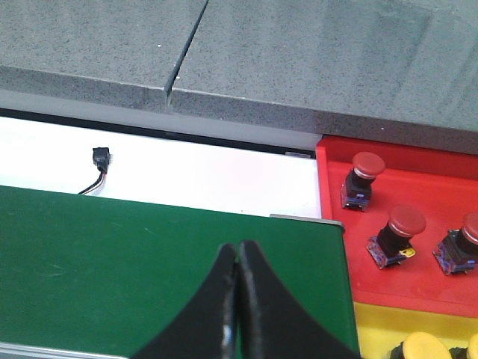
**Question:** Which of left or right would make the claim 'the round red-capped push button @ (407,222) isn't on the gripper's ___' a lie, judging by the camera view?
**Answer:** right

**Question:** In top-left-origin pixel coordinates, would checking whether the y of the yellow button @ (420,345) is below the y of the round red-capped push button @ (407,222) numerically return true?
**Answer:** no

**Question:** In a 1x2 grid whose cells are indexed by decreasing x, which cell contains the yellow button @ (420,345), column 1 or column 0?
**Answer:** column 0

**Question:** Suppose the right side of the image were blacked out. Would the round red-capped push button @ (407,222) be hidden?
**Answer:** yes

